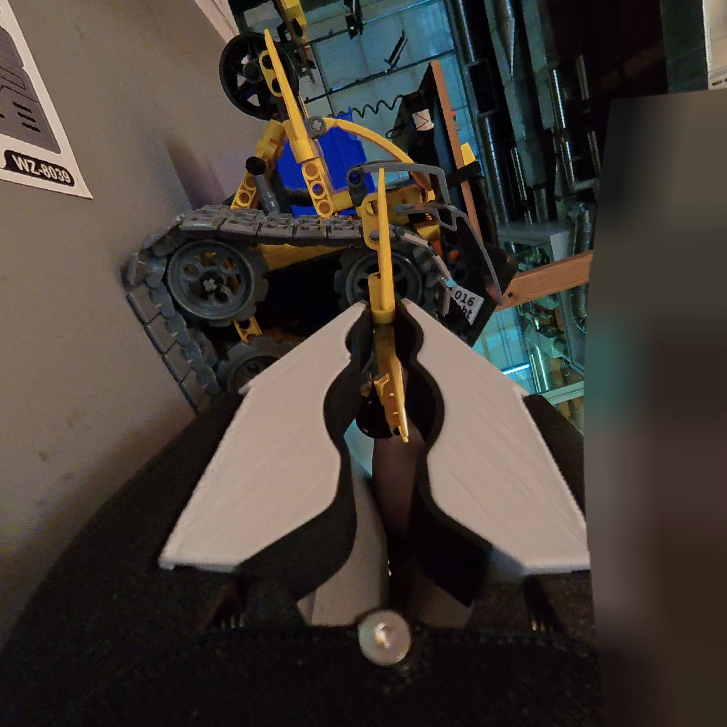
Depth reading at the grey table seen at x=32, y=341 in meters? No need to be exact.
=> 0.12
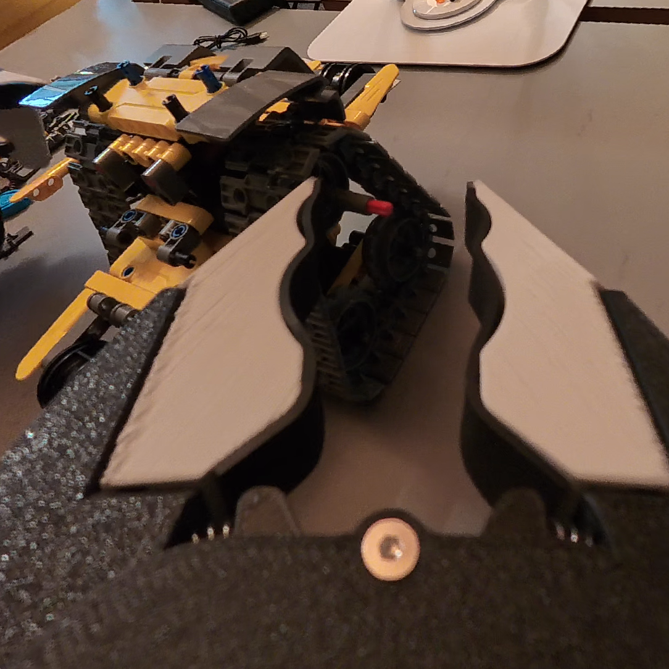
Depth reading at the spot at pixel x=181, y=485 in meters? No need to be exact.
=> 0.07
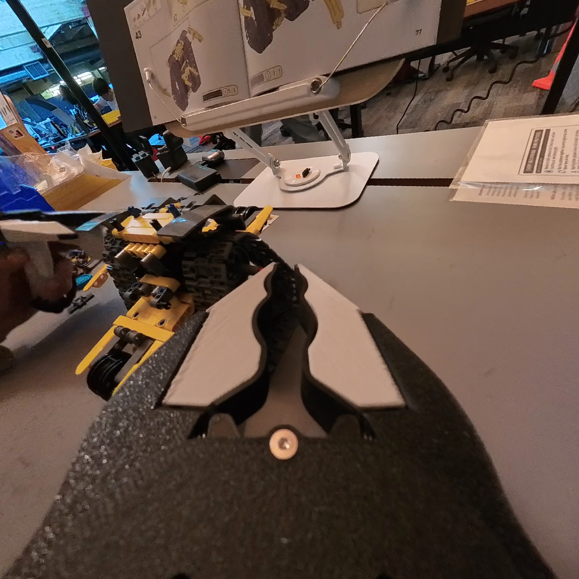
Depth reading at the open instruction booklet seen at x=219, y=47 in meters? No need to be exact.
=> 0.26
